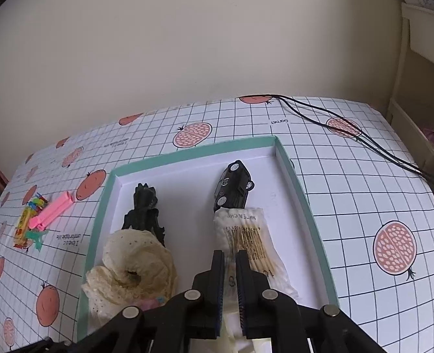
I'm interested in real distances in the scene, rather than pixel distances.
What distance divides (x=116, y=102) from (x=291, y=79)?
0.429 metres

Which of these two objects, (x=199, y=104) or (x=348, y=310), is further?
(x=199, y=104)

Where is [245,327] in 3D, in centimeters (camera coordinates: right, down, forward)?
(1.1, 5.6, 6.0)

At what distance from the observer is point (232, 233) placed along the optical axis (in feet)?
0.466

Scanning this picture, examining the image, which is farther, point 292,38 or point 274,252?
point 292,38

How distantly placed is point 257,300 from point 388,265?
17.2 cm

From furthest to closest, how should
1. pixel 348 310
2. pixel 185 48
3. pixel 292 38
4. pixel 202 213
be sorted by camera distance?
pixel 185 48
pixel 292 38
pixel 202 213
pixel 348 310

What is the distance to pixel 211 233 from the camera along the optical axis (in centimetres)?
19.7

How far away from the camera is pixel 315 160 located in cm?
24.6

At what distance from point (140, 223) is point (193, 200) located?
2.65 inches

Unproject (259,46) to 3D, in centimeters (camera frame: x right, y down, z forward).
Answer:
(8.4, -27.7, 35.1)

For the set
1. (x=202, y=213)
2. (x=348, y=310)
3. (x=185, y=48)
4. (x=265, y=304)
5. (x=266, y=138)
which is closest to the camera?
(x=265, y=304)

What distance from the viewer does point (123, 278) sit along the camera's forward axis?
148 mm

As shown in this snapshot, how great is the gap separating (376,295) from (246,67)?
44.7 cm

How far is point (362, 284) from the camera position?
0.130 meters

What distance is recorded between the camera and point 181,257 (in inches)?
7.30

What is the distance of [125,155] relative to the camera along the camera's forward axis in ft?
1.106

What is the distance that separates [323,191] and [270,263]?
123 mm

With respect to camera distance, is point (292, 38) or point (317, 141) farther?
point (292, 38)

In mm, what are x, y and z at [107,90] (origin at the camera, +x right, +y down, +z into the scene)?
(-284, -232, 434)

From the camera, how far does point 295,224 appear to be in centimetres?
18.6

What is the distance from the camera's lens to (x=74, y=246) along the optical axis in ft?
0.724

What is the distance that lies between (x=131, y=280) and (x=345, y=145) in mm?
326
